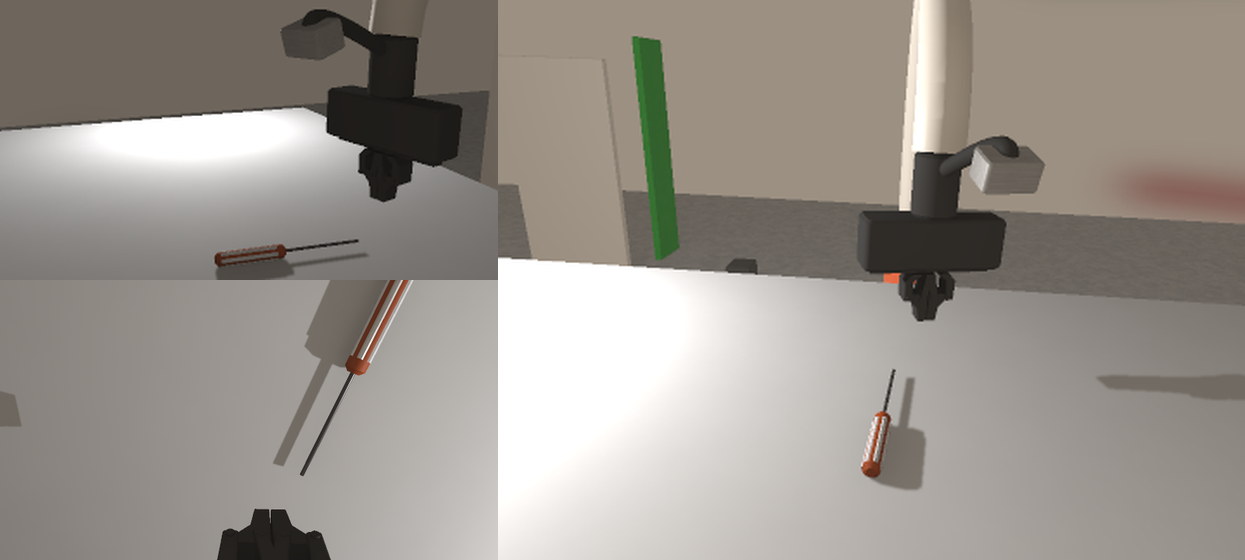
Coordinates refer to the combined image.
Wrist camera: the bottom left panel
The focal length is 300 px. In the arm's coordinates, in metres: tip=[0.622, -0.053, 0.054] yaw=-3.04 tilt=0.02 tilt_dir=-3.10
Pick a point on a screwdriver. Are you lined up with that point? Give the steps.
Screwdriver: pixel (367, 344)
Spot straight below the gripper: (264, 471)
Gap right in the image ≈ 0.061 m
Gap up in the image ≈ 0.097 m
Image right, in the arm's axes = (cos(yaw), sin(yaw)) = (cos(-3.04), sin(-3.04)) = (-0.995, -0.101)
Image up, in the arm's axes = (-sin(yaw), cos(yaw)) = (0.101, -0.995)
Move = gap right × image right + gap up × image up = 0.061 × (-0.995, -0.101) + 0.097 × (0.101, -0.995) = (-0.051, -0.103) m
New position = tip + move = (0.622, -0.053) + (-0.051, -0.103) = (0.571, -0.156) m
Length of the move = √((-0.051)² + (-0.103)²) = 0.115 m
Lined up (within 0.02 m)? 0.115 ≥ 0.02, so no
